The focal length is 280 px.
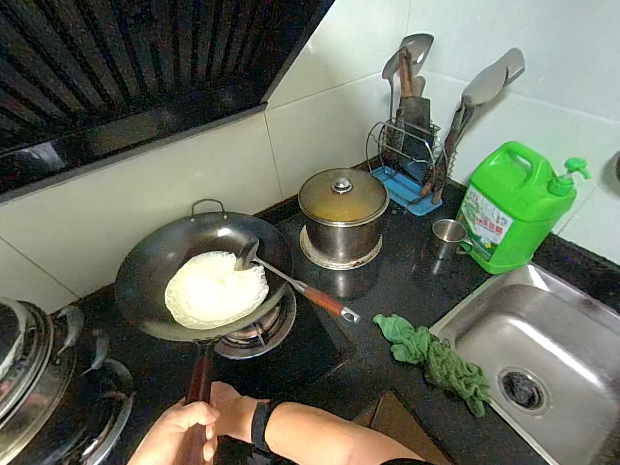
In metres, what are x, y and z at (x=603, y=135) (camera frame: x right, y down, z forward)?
(0.624, -0.207, 0.597)

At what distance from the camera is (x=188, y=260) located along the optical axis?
2.332ft

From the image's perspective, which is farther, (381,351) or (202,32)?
(381,351)

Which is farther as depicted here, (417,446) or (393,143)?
(393,143)

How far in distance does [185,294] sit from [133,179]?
412mm

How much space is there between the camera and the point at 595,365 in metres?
0.67

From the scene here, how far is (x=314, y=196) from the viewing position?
716 millimetres

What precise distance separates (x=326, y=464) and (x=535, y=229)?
25.10 inches

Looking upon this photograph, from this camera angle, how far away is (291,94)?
76.2 cm

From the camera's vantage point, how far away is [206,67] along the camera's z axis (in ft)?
1.81

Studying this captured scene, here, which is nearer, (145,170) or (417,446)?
(417,446)

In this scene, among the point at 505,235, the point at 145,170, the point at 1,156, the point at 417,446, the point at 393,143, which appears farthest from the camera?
the point at 393,143

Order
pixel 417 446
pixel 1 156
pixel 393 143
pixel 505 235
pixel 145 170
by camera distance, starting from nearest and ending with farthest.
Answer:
pixel 1 156 → pixel 417 446 → pixel 505 235 → pixel 145 170 → pixel 393 143

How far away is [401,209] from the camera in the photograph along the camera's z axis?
0.90 metres

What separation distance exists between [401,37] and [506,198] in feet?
1.75

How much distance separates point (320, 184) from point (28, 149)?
57.1 cm

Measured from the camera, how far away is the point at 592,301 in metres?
0.67

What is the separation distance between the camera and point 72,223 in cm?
75.0

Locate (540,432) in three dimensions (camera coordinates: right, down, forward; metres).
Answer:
(0.514, 0.444, 0.624)

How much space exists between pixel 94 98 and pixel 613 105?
3.294ft

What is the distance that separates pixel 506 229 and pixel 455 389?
357 mm

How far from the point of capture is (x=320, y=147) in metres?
0.94

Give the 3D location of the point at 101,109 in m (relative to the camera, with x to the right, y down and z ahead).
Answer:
(-0.381, -0.224, 0.511)
